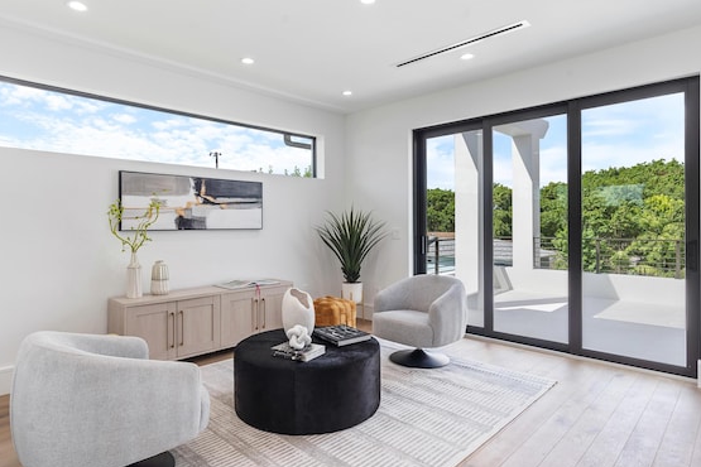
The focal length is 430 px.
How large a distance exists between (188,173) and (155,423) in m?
2.84

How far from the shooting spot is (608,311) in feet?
12.8

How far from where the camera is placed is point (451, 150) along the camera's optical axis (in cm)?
505

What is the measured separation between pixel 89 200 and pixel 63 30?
1.31m

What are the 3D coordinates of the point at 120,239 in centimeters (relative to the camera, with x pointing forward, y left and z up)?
(373, 202, -5)

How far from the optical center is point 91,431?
5.84 feet

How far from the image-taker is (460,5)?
299 cm

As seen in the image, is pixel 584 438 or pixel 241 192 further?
pixel 241 192

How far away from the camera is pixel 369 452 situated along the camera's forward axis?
2.32 meters

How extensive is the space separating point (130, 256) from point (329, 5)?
268cm

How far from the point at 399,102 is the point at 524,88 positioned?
1542 millimetres

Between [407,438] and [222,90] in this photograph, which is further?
[222,90]

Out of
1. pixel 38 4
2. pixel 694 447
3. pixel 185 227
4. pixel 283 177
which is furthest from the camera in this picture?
pixel 283 177

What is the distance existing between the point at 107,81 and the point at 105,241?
54.8 inches

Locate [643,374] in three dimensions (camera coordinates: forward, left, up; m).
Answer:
(3.56, -2.40, -1.15)

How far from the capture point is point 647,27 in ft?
11.0

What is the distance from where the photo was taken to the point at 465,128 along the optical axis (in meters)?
4.87

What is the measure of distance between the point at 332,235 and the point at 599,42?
11.3 feet

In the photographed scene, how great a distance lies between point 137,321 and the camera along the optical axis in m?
3.47

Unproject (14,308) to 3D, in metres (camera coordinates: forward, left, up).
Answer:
(3.20, 2.55, -0.57)

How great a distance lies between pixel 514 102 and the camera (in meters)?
4.34

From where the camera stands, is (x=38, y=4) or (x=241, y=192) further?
(x=241, y=192)

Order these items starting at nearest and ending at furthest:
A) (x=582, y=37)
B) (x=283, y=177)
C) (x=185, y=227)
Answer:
(x=582, y=37)
(x=185, y=227)
(x=283, y=177)
